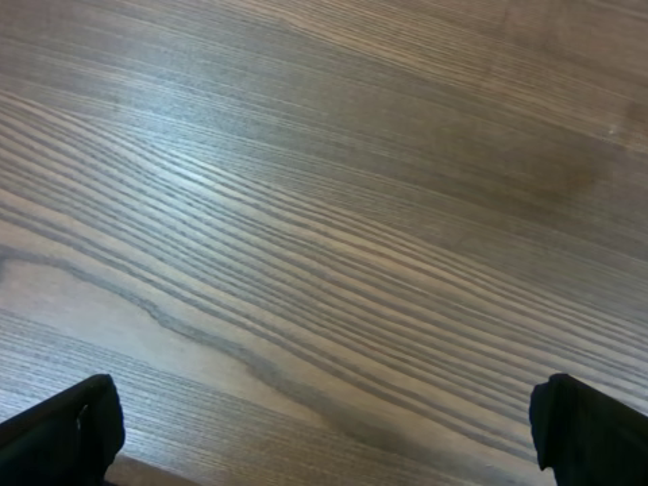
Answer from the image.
I want to know how far pixel x=315, y=84 is from the camera.
Answer: 0.336 m
Pixel x=245, y=331 is how far from the camera?
Answer: 0.317 m
What is the depth value of pixel x=213, y=176?
Answer: 0.330 m
Find the distance between pixel x=315, y=84 and pixel x=70, y=265.
Answer: 0.227 m
In this image, is pixel x=70, y=265 over 0.2 m away from the camera?
Answer: Yes
How far does the camera sit from pixel x=81, y=335?
Answer: 0.320 m
